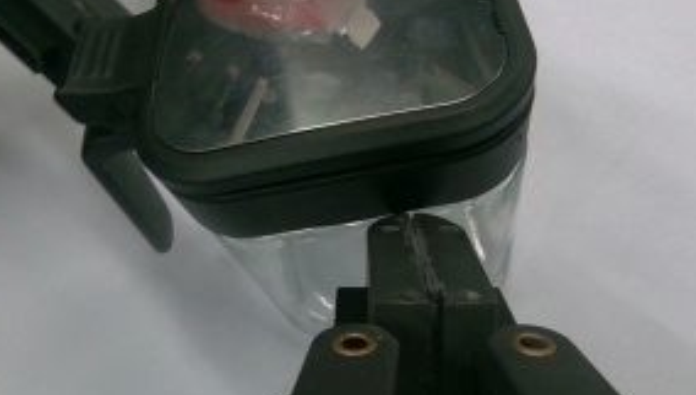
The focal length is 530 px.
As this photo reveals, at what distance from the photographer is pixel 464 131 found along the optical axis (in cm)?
9.2

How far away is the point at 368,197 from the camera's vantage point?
0.09 metres

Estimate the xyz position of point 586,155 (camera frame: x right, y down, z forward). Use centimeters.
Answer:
(8.1, -1.4, 17.9)

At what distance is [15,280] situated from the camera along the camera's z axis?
0.658 feet

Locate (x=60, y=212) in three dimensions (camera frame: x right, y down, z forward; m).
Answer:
(-0.113, 0.006, 0.214)

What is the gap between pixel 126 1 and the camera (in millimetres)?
281

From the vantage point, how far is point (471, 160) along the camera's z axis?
0.315 feet

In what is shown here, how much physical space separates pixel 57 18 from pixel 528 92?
0.348ft

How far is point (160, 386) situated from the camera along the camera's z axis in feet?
0.54

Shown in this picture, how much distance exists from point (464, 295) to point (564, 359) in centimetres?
1.6

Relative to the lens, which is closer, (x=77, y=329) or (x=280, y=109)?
(x=280, y=109)

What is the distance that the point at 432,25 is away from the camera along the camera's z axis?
0.09 metres

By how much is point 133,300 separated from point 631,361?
0.520 ft

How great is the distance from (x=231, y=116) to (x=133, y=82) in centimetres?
3.3

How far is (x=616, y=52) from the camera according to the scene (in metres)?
0.20

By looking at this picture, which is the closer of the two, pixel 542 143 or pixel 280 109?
pixel 280 109

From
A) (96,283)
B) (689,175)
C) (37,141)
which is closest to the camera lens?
(689,175)

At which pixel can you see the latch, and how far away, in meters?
[113,74], 0.122 meters
